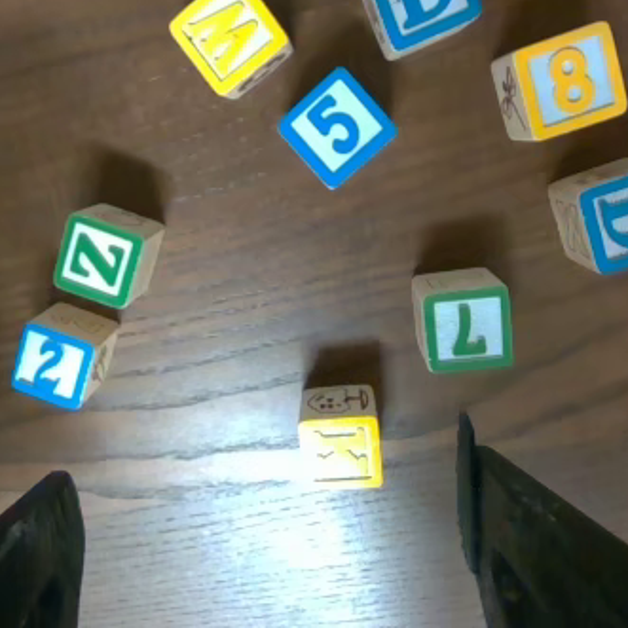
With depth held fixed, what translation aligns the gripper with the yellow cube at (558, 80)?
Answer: 9.6 centimetres to the right, then 4.9 centimetres up
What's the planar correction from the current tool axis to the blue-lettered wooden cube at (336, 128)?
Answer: 2.7 centimetres to the right, then 3.3 centimetres up
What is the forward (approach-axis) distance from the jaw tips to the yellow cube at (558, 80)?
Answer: roughly 13.2 centimetres
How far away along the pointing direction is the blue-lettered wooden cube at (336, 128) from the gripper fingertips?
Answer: roughly 13.8 centimetres
